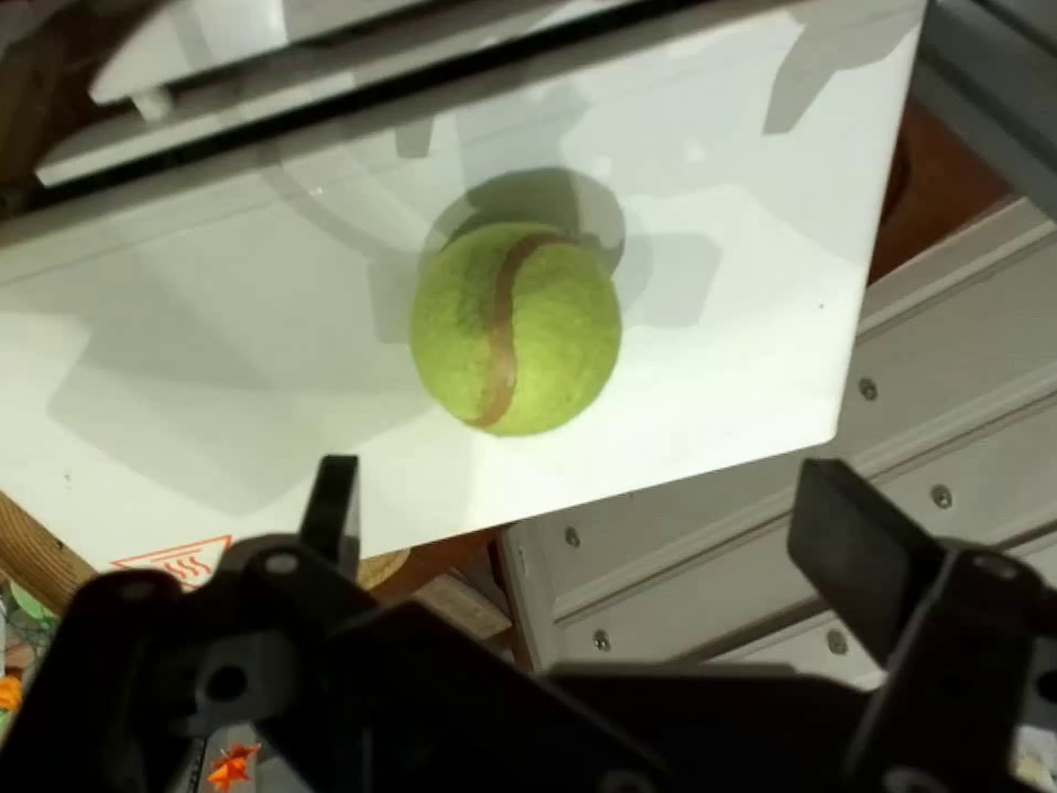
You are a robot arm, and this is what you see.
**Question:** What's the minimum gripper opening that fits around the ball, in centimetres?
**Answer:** 6.1 cm wide.

